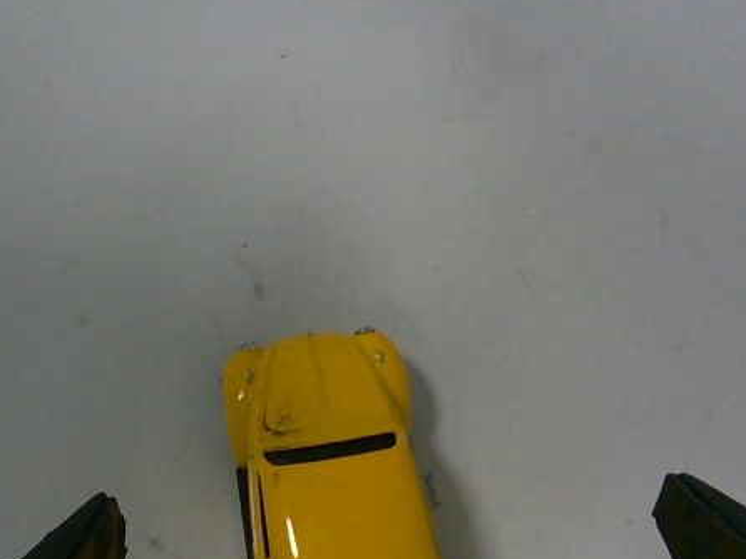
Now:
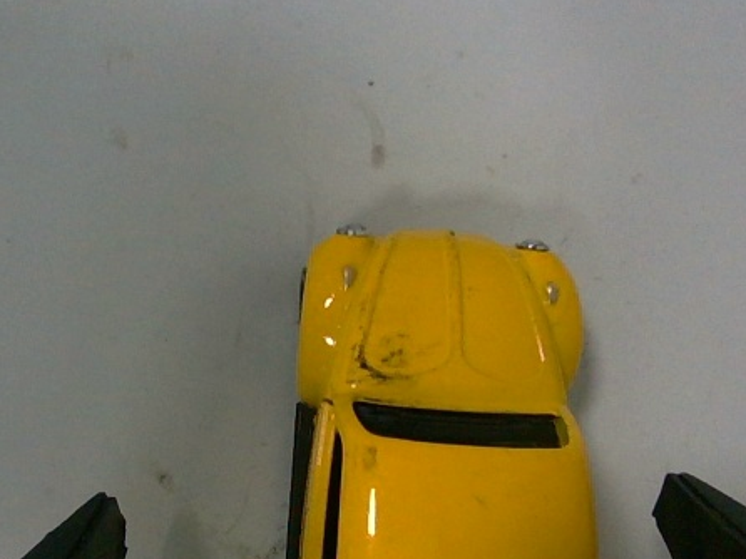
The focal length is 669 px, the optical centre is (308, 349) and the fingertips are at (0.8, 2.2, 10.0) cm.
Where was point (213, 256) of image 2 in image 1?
[160, 385]
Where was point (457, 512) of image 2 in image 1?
[335, 499]
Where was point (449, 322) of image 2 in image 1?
[315, 390]
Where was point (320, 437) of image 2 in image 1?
[251, 482]
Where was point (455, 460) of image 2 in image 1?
[328, 469]
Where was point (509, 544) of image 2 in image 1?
[370, 512]
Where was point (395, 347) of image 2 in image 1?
[284, 413]
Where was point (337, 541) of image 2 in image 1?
[268, 536]
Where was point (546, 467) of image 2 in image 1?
[384, 461]
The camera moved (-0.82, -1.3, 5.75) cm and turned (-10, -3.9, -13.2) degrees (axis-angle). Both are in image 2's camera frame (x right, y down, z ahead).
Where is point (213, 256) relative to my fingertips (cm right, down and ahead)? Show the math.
Same point in image 1: (160, 385)
Lens distortion: small
Corrected for the turn = (160, 385) rotated by (10, 3.9, 13.2) degrees = (215, 239)
Parallax in y = 239 − 256 = -17 px
Pixels from centre = 239 − 349 = -110 px
Depth = (focal length × move down − pixels from centre × move ahead) ÷ parallax = (669 × (-1.3) − (-110) × 5.75) ÷ (-17) = (-869.7 − (-632.5)) ÷ (-17) = -237.2 ÷ (-17) = 14.0 cm
Right of the camera = (x − centre x) × depth ÷ focal length = (213 − 308) × 14.0 ÷ 669 = -2.0 cm
Down from the camera = (y − centre y) × depth ÷ focal length = (256 − 349) × 14.0 ÷ 669 = -1.9 cm
Offset = (right, down, depth) − fingertips = (-2.0, -1.9, 14.0) − (0.8, 2.2, 10.0) = (-2.8, -4.1, 4.0) cm
Between the fingers? no
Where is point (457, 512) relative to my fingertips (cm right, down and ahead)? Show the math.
Same point in image 1: (335, 499)
Lens distortion: small
Corrected for the turn = (335, 499) rotated by (10, 3.9, 13.2) degrees = (358, 388)
Parallax in y = 388 − 512 = -124 px
Pixels from centre = 388 − 349 = 39 px
Depth = (focal length × move down − pixels from centre × move ahead) ÷ parallax = (669 × (-1.3) − 39 × 5.75) ÷ (-124) = (-869.7 − 224.25) ÷ (-124) = -1093.95 ÷ (-124) = 8.8 cm
Right of the camera = (x − centre x) × depth ÷ focal length = (457 − 308) × 8.8 ÷ 669 = 2.0 cm
Down from the camera = (y − centre y) × depth ÷ focal length = (512 − 349) × 8.8 ÷ 669 = 2.1 cm
Offset = (right, down, depth) − fingertips = (2.0, 2.1, 8.8) − (0.8, 2.2, 10.0) = (1.2, -0.1, -1.2) cm
Between the fingers? yes
